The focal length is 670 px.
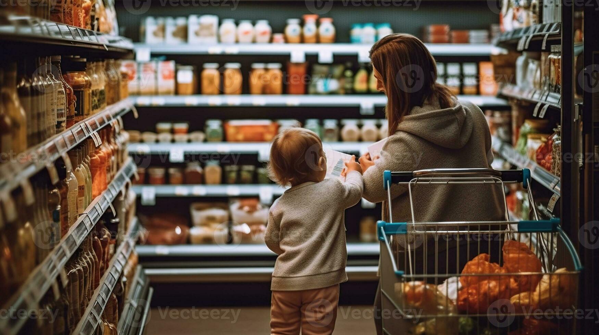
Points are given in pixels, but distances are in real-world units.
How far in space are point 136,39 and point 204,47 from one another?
700 millimetres

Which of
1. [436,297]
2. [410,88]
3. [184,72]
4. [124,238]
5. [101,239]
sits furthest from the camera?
[184,72]

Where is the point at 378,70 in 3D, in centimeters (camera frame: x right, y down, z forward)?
(27, -33, 226)

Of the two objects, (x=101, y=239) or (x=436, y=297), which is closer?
(x=436, y=297)

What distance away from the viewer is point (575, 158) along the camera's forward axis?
2420 mm

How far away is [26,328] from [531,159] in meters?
2.48

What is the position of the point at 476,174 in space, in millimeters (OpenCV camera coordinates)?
(598, 25, 2252)

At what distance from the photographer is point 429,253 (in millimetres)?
2221

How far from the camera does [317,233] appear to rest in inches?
88.5

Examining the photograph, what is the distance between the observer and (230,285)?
168 inches

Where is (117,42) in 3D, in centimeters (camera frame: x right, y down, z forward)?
(-89, -62, 327)

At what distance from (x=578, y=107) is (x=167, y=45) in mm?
2616

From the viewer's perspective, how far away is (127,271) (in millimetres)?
3529

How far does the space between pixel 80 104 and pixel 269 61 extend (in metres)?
2.31

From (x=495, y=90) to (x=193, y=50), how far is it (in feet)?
6.54

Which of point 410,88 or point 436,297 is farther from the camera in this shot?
point 410,88

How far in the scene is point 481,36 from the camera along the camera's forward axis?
14.3 ft

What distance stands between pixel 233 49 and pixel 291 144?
2035mm

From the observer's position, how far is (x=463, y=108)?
7.38 ft

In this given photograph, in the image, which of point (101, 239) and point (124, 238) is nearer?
point (101, 239)

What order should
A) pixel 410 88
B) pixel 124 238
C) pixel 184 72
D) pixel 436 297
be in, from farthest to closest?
pixel 184 72, pixel 124 238, pixel 410 88, pixel 436 297

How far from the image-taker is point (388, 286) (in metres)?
1.81

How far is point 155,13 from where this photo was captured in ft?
14.9
